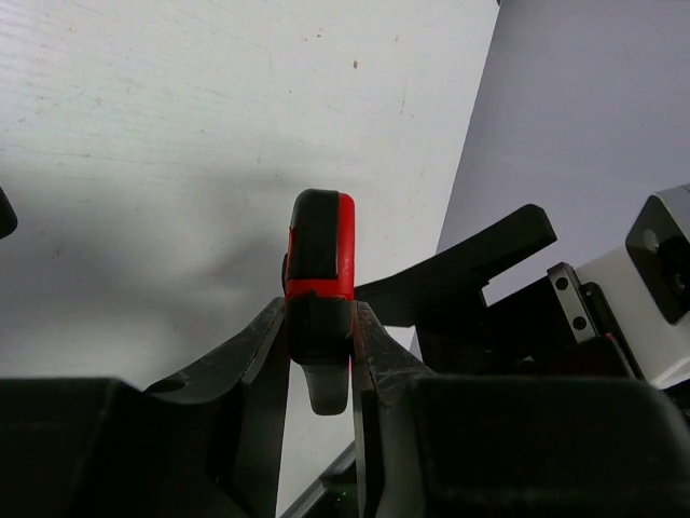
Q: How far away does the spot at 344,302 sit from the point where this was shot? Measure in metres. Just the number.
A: 0.119
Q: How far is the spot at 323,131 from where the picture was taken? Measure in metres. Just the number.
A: 0.323
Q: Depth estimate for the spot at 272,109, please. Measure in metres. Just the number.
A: 0.268
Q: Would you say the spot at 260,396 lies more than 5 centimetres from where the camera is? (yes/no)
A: Yes.
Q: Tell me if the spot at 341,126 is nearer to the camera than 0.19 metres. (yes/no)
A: No.
